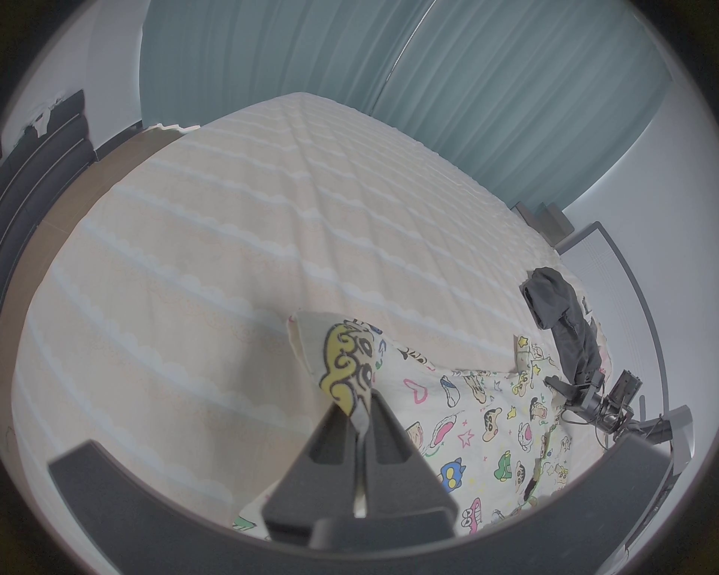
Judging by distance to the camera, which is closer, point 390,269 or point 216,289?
point 216,289

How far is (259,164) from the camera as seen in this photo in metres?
0.264

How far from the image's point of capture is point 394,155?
504mm

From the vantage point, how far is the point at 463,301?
29.3cm

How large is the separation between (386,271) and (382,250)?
0.036 m

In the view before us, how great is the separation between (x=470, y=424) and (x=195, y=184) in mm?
480

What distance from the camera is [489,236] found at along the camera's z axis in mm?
501

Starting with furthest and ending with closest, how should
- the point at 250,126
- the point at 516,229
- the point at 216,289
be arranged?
the point at 516,229
the point at 250,126
the point at 216,289

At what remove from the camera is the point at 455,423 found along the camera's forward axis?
0.174 m

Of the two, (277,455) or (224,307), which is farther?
(224,307)

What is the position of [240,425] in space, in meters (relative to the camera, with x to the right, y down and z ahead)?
(-0.092, 0.108, 0.117)

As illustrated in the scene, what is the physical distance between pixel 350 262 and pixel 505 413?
0.313 m

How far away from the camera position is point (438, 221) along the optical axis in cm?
39.2

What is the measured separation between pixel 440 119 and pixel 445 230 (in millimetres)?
955

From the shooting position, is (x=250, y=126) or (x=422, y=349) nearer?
(x=422, y=349)

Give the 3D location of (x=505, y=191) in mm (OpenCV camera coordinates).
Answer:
(1084, -711, 1130)

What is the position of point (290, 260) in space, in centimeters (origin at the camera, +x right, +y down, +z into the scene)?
(-7.4, -2.9, 20.3)

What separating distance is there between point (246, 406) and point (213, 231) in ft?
0.602

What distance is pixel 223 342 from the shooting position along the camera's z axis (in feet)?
0.465

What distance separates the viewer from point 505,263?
0.457m

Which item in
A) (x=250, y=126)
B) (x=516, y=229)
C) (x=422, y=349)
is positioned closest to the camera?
(x=422, y=349)

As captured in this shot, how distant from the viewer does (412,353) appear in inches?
7.93

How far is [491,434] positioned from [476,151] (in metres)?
1.392
